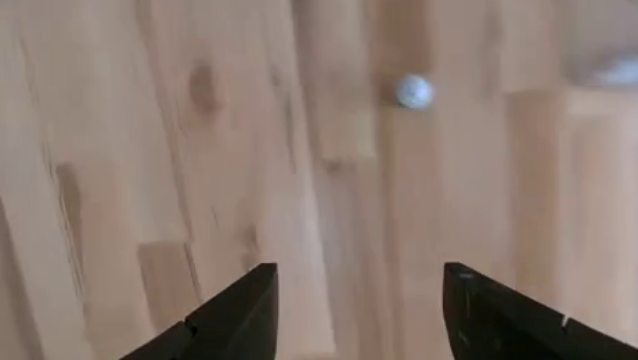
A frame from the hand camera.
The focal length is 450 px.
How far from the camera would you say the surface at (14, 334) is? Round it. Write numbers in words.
Thirty-two centimetres

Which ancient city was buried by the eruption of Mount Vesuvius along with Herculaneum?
Pompeii was buried along with Herculaneum in AD 79.

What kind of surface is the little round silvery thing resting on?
A light wooden surface

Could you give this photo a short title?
Gripper Above a Small Shiny Object

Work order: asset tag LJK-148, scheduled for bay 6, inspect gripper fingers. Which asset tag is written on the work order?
The asset tag on the work order is LJK-148.

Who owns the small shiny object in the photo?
The photo can't tell me that.

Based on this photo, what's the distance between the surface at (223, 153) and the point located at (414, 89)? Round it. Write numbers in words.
Thirteen centimetres

